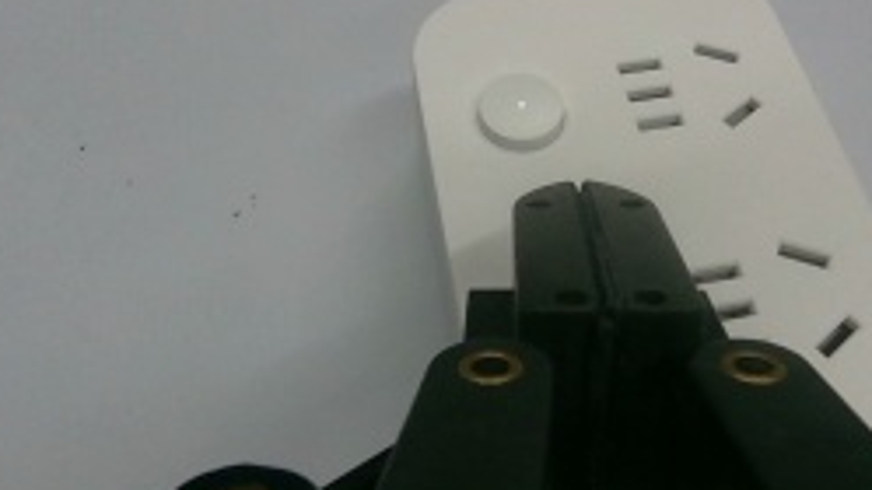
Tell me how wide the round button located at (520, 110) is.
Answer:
About 0.015 meters.
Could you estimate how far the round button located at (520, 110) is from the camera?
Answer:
The round button located at (520, 110) sits about 0.128 meters away.
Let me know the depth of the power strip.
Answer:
The power strip sits about 0.133 meters away.
